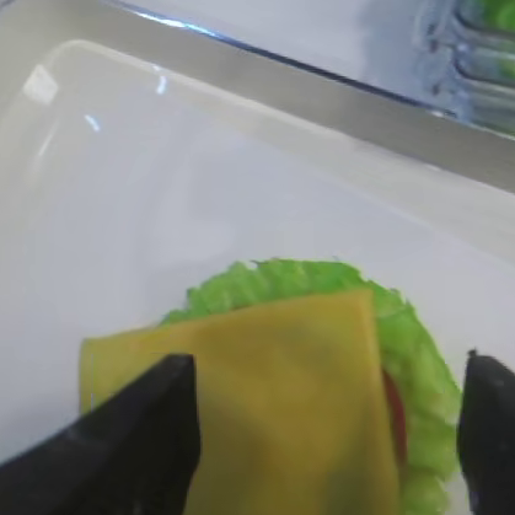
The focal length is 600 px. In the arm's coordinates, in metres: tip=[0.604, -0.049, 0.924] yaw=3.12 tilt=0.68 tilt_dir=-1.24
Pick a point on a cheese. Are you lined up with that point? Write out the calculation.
Cheese: at (293, 507)
Spot straight below the gripper: (370, 407)
Error right in the image ≈ -0.021 m
Error up in the image ≈ -0.025 m
Image right, in the arm's axes = (cos(yaw), sin(yaw)) = (cos(3.12), sin(3.12)) = (-1.000, 0.022)
Image up, in the arm's axes = (-sin(yaw), cos(yaw)) = (-0.022, -1.000)
Move = error right × image right + error up × image up = -0.021 × (-1.000, 0.022) + (-0.025) × (-0.022, -1.000) = (0.022, 0.025) m
Target = tip + move = (0.604, -0.049) + (0.022, 0.025) = (0.626, -0.024) m
Distance to move = √(0.022² + 0.025²) = 0.033 m
Lined up (within 0.02 m)? 0.033 ≥ 0.02, so no
